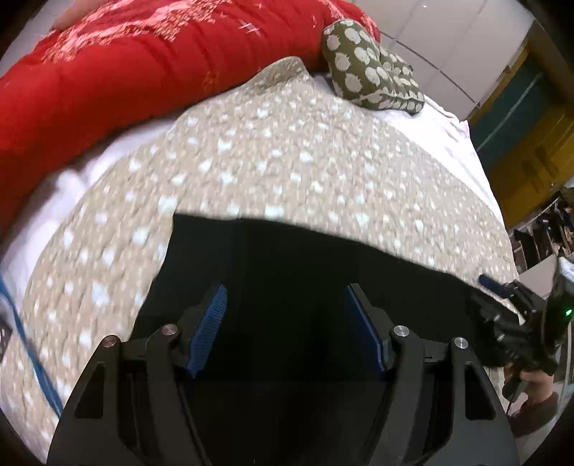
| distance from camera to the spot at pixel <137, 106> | 16.9 cm |
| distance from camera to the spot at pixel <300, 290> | 15.5 cm |
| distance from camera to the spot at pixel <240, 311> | 13.7 cm |
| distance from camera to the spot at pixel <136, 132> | 19.1 cm |
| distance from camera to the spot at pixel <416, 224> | 24.7 cm |
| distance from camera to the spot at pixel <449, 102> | 121.9 cm |
